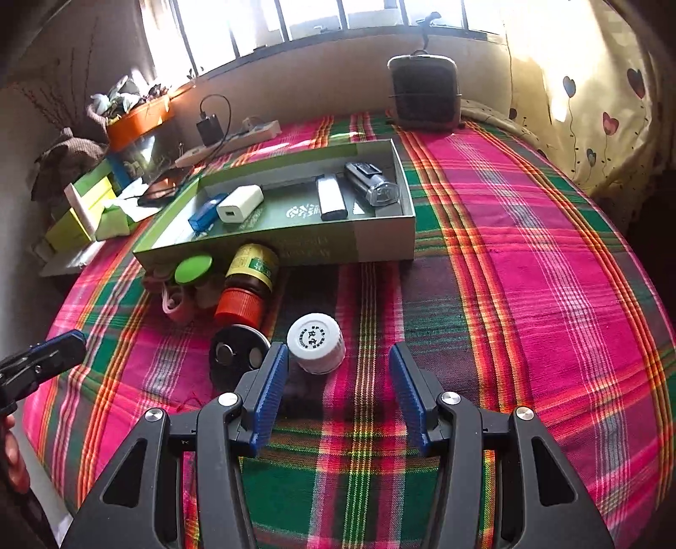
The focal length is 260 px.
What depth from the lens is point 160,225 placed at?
0.222 m

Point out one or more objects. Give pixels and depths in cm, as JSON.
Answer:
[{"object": "white-capped bottle", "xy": [317, 340], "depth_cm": 12.1}, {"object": "orange-capped bottle", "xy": [246, 282], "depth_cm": 14.4}, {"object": "small dark heater", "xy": [422, 90], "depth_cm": 30.3}, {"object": "shallow green box", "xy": [379, 244], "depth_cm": 16.1}, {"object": "black disc", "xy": [236, 353], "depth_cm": 12.2}, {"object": "green-lidded jar", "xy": [193, 267], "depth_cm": 16.0}]

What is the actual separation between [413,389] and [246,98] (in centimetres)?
71.5

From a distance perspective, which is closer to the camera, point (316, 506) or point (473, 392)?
point (316, 506)

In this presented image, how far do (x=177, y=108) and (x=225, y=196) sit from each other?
59.8cm

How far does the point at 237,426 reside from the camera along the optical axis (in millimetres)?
67

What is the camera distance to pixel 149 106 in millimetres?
420

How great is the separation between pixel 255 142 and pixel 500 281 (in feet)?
1.644

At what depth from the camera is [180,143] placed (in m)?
0.606

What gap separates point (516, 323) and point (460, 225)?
0.300 feet

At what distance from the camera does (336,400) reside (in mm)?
116

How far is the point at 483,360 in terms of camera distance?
114 mm

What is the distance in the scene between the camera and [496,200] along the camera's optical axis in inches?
7.84

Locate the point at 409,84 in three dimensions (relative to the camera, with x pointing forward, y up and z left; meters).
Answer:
(0.304, 0.309, -0.112)

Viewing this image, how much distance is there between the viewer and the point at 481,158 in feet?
0.866

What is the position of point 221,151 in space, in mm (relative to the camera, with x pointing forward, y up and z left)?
(464, 281, 246)

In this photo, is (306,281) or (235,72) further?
(235,72)

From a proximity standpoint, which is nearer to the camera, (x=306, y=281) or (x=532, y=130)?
(x=306, y=281)
